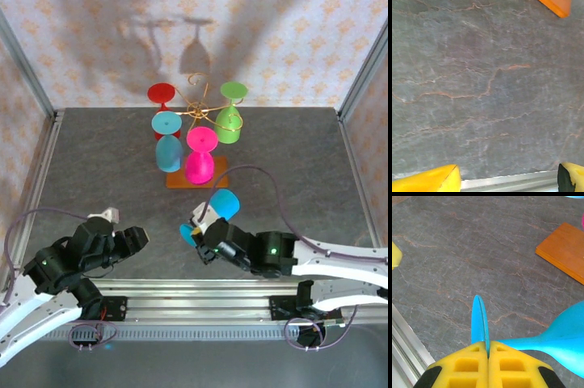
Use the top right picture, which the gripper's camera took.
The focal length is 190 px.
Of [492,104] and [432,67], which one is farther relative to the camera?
[492,104]

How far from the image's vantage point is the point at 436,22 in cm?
23.9

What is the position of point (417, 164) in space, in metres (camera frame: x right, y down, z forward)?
(-0.080, 0.079, 0.224)

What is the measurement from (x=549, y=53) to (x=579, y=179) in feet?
1.11

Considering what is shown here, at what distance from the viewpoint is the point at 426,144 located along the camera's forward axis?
23.0cm

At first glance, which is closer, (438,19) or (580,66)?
(438,19)

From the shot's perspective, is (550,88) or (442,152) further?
(550,88)

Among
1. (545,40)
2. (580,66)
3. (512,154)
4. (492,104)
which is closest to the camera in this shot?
(492,104)

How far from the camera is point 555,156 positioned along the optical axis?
38.2 centimetres

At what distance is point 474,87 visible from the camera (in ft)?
0.88

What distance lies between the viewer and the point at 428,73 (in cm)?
23.2

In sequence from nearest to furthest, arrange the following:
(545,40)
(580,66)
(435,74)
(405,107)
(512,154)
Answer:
(405,107) < (435,74) < (512,154) < (545,40) < (580,66)

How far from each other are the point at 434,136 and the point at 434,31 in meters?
0.13

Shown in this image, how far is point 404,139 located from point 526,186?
0.736 ft

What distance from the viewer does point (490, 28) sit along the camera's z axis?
28.6 cm

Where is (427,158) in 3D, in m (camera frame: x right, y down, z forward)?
(-0.071, 0.074, 0.230)

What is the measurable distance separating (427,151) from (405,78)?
0.09 meters

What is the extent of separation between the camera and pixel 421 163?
226 millimetres

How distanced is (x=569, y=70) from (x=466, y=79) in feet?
0.87

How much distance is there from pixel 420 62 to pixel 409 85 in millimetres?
30

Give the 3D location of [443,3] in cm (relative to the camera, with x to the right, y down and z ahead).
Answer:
(-5.4, -11.5, 24.4)

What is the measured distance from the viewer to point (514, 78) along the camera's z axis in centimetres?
31.4

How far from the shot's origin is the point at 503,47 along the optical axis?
301 millimetres
